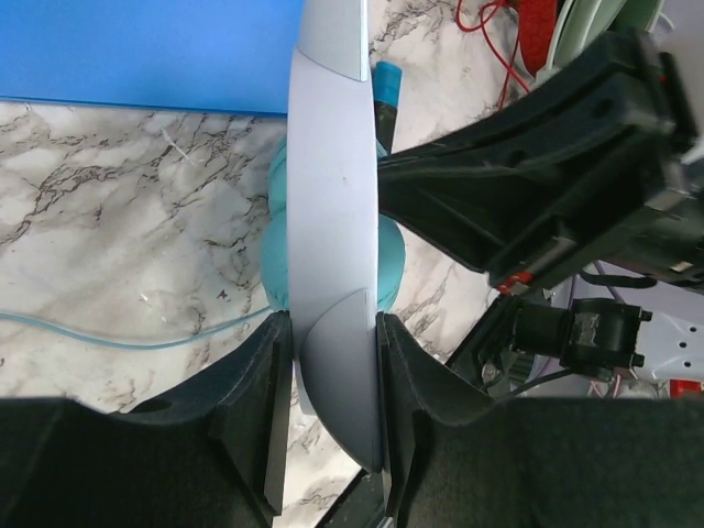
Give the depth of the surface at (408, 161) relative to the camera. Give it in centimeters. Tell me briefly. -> Close to 19.6 cm.
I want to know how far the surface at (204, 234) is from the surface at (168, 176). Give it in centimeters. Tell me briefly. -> Roughly 3.9 cm.
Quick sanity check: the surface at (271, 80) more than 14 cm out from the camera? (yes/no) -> Yes
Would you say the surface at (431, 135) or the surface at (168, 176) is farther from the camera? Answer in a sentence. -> The surface at (431, 135) lies farther out.
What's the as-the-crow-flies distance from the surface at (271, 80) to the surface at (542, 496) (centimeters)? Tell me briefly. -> ~28.2 cm
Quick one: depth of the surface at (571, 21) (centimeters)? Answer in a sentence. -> The depth is 42.1 cm.
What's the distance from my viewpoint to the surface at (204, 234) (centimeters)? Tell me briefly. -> Somewhere near 26.1 cm.
